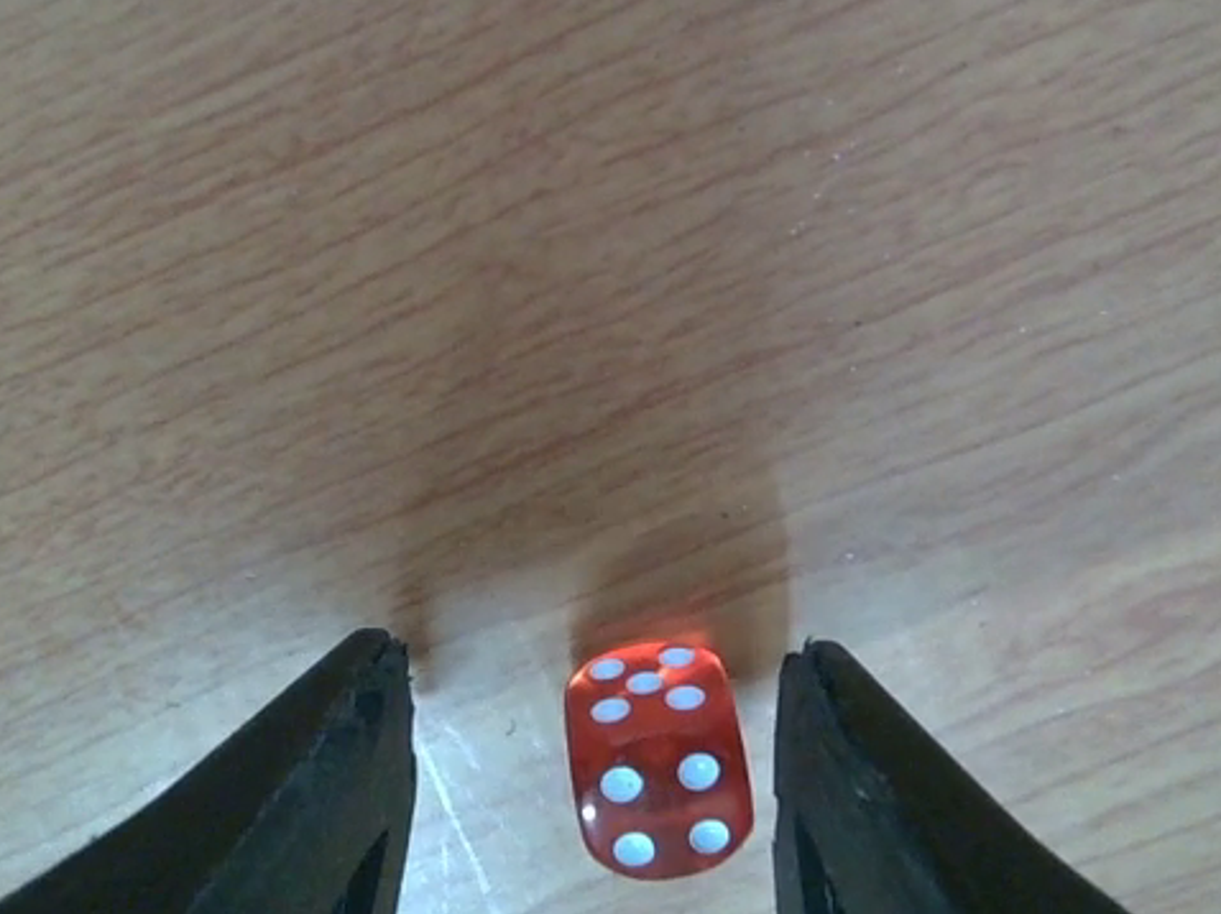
From this photo, how wide is the red die @ (655, 754)?
The red die @ (655, 754): about 1.6 centimetres.

